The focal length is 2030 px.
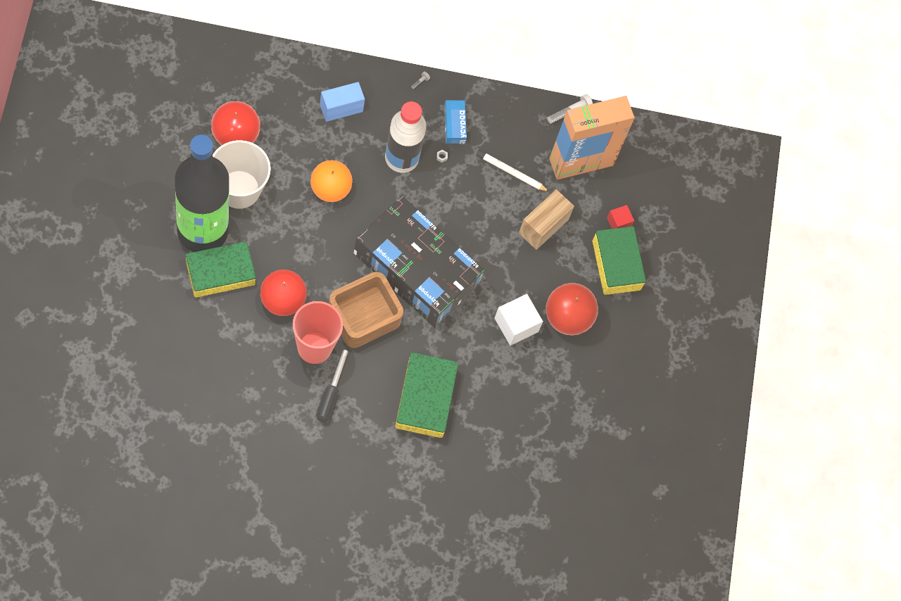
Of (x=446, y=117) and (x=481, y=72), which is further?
(x=481, y=72)

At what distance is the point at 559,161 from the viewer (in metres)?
3.077

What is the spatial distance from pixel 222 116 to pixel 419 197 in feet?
1.049

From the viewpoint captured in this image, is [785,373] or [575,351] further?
[785,373]

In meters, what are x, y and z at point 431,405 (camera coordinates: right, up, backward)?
(-0.028, -0.151, -2.932)

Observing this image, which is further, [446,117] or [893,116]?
[893,116]

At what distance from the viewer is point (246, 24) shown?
3.859 meters

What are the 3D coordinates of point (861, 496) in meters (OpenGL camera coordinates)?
(0.740, -0.353, -3.660)

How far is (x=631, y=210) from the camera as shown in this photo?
3.112m

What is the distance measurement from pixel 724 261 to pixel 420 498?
0.604 meters

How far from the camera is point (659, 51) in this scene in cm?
393.5

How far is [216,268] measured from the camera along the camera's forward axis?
2972 millimetres

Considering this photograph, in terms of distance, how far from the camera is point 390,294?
117.06 inches

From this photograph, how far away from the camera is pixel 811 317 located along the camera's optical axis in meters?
3.773

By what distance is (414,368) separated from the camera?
2.949 metres

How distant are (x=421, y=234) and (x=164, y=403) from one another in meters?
0.448

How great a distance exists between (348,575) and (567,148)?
70.7 cm
